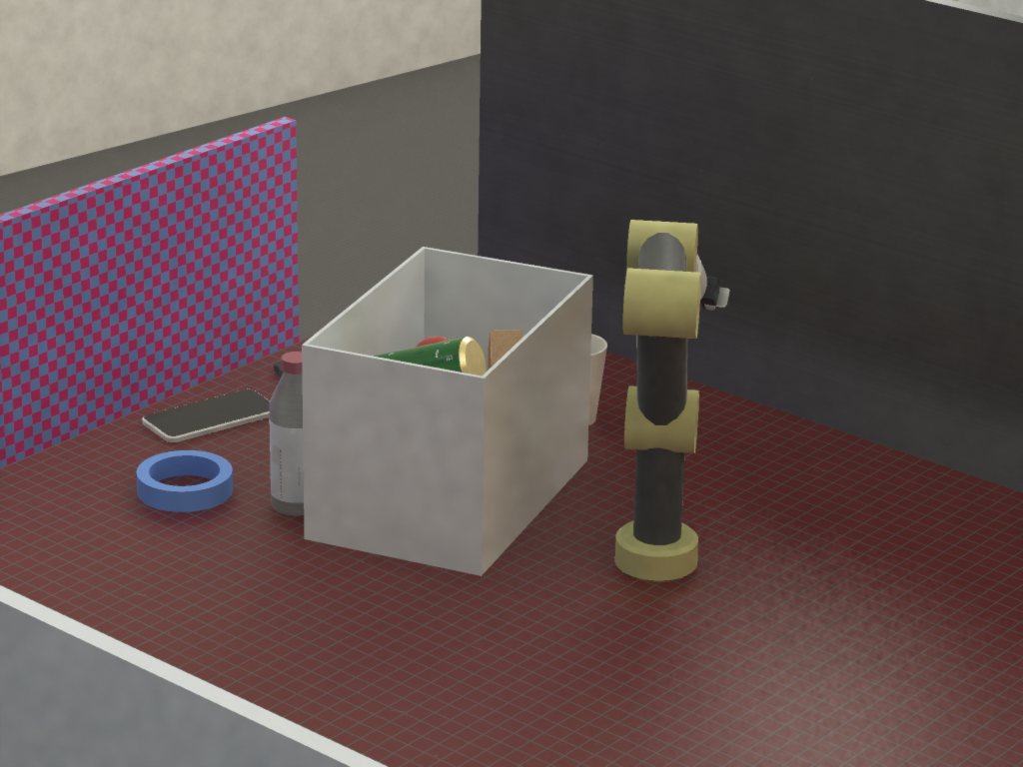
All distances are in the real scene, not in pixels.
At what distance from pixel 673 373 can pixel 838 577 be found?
305 millimetres

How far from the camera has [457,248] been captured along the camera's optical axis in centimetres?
617.4

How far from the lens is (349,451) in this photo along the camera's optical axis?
302.8 cm

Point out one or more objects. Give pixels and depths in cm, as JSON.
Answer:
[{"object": "phone", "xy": [208, 415], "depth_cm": 334.7}]

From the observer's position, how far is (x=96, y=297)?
11.823 feet

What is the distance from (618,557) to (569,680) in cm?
23.2

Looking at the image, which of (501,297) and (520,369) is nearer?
(520,369)

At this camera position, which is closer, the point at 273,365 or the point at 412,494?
the point at 412,494

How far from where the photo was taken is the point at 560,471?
319.9cm

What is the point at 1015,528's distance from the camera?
3.14m

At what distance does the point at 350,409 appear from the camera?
3.01 m

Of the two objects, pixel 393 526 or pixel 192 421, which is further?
pixel 192 421

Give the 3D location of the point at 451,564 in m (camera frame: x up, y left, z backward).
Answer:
(-0.185, 0.062, -3.032)

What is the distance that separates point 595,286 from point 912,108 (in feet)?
1.80

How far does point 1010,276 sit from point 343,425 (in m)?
0.79

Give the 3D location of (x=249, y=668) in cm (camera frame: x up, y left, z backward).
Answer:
(-27.3, 25.1, -284.1)

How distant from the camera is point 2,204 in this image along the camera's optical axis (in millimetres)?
6365

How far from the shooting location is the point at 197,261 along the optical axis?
12.223 ft
